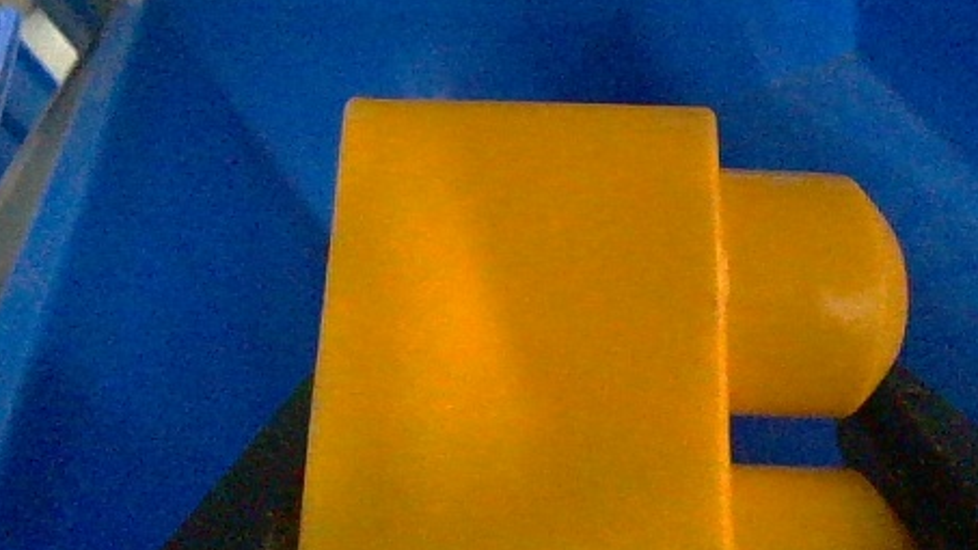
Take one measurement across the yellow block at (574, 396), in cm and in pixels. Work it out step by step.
True span ≈ 5.1 cm
Endpoints: (314, 396), (868, 396)
Apparent span = 868 − 314 = 554 px
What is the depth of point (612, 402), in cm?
7.2
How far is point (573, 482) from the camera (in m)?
0.070
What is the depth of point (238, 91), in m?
0.418
